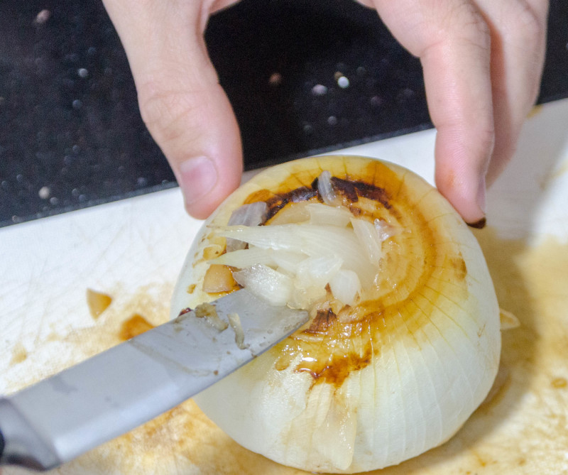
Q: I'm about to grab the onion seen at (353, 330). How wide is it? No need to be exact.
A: Approximately 0.09 m.
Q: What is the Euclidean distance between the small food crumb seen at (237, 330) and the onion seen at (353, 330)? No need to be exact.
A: Approximately 0.03 m.
